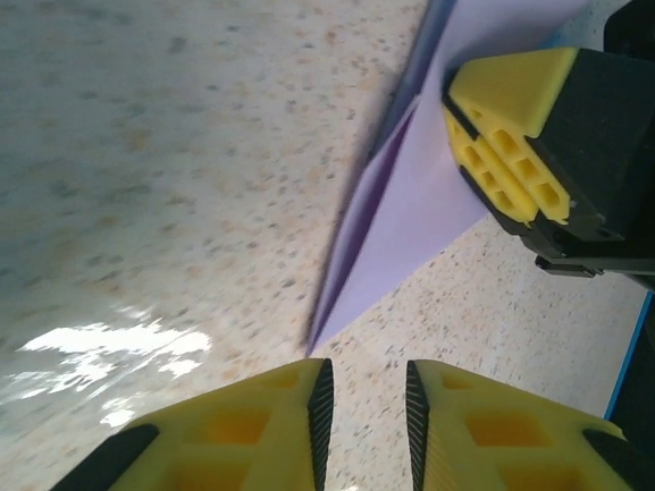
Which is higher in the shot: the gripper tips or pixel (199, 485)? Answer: The gripper tips are higher in the shot.
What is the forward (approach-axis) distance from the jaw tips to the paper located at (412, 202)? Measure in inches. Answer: I'd say 3.8 in.
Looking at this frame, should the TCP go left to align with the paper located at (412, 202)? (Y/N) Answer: N
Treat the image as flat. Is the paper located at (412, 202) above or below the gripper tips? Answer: The paper located at (412, 202) appears above the gripper tips in the image.
